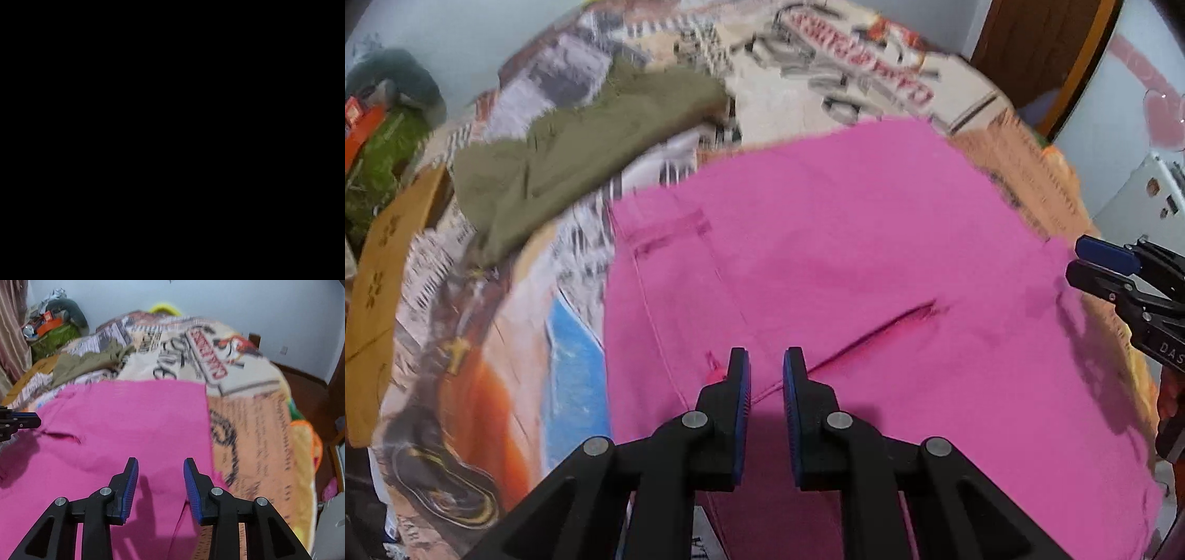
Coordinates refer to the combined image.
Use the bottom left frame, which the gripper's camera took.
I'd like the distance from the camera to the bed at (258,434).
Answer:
22.0 centimeters
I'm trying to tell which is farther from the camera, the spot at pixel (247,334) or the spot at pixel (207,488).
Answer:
the spot at pixel (247,334)
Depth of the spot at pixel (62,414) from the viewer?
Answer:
21.5 centimeters
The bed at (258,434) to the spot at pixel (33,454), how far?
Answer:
34.8 centimeters
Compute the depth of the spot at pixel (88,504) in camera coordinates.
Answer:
6.1 centimeters
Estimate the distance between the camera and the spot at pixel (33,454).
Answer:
14.7 centimeters
